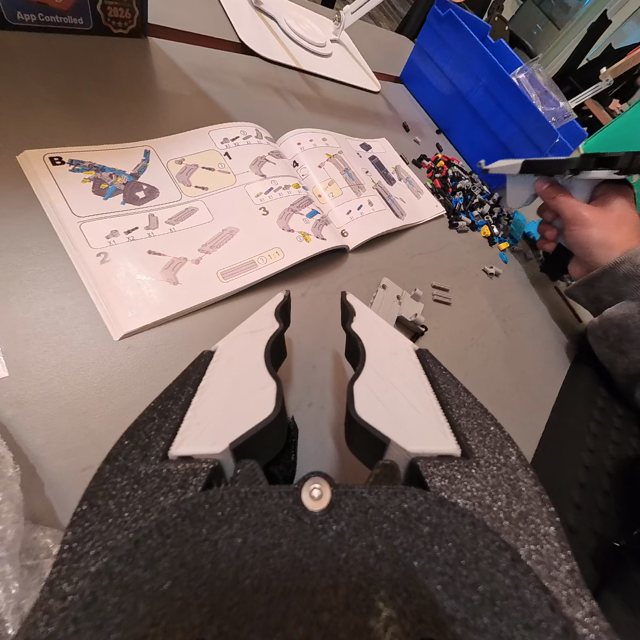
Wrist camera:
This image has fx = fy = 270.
- the open instruction booklet near (214,214) camera depth (cm): 18
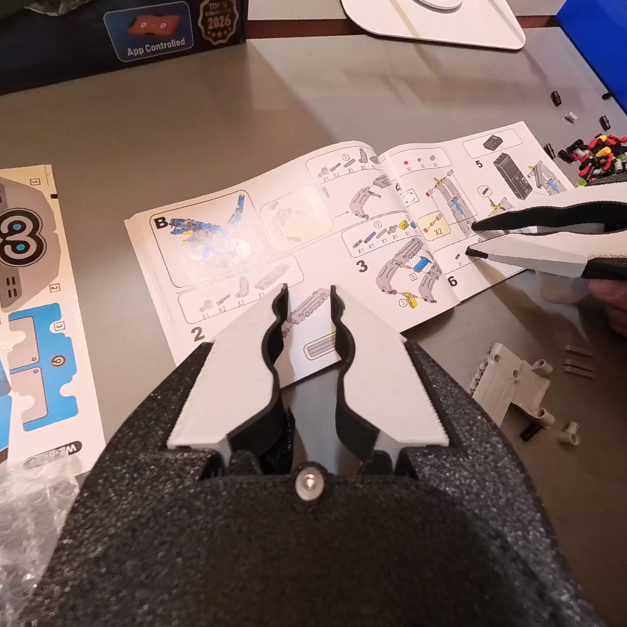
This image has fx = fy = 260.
- the open instruction booklet near (305,217) camera depth (cm): 16
